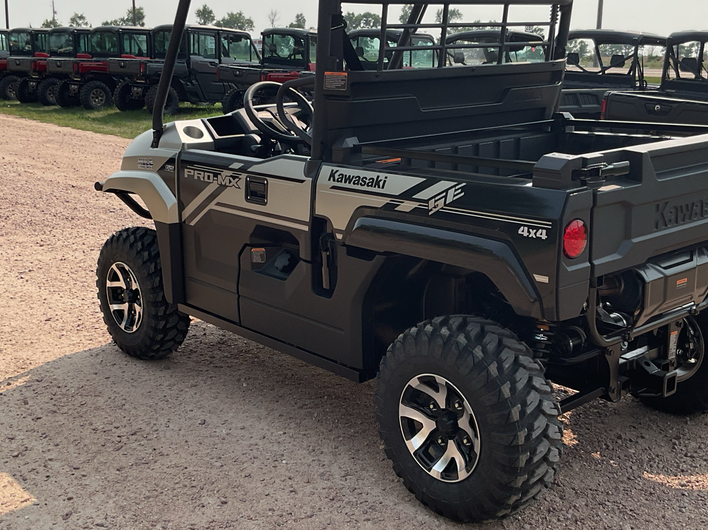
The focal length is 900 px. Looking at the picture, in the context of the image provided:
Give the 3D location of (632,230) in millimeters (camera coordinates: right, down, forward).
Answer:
(974, -121, 3150)

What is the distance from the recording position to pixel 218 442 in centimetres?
412

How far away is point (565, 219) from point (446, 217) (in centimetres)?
49

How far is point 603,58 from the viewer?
15020 mm

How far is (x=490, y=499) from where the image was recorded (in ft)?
10.6

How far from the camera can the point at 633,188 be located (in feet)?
10.2

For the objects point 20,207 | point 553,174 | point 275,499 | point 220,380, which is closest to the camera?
point 553,174

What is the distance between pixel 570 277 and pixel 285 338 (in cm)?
163

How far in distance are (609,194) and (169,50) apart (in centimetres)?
236

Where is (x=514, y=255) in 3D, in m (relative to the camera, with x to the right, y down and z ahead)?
(0.54, -0.03, 3.04)

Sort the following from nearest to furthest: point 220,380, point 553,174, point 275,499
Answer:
point 553,174 → point 275,499 → point 220,380

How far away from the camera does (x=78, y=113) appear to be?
20239mm

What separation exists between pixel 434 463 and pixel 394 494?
1.07 ft

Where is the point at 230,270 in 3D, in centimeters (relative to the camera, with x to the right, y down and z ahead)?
(-61, 3, 440)

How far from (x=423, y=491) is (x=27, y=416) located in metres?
2.09

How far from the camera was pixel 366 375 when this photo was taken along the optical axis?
3853mm

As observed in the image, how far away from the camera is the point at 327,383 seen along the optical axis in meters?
4.78

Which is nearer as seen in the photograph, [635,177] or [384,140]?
[635,177]

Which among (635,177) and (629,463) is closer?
(635,177)

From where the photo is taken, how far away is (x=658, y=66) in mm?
16403

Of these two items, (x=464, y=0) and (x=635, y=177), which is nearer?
(x=635, y=177)

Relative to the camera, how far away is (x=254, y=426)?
4270 mm

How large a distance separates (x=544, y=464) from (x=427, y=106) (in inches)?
66.1
